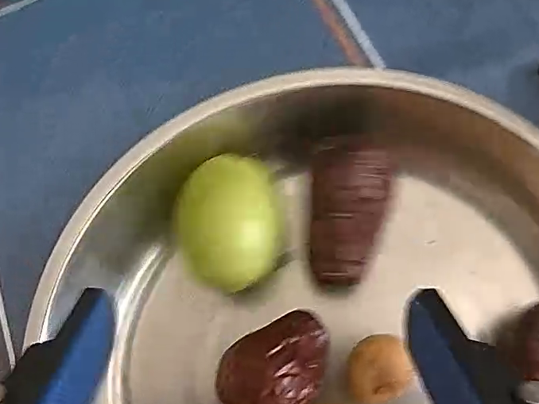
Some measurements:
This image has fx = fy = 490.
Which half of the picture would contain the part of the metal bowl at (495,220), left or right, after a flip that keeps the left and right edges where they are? Right
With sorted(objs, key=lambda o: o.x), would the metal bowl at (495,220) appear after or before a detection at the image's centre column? After
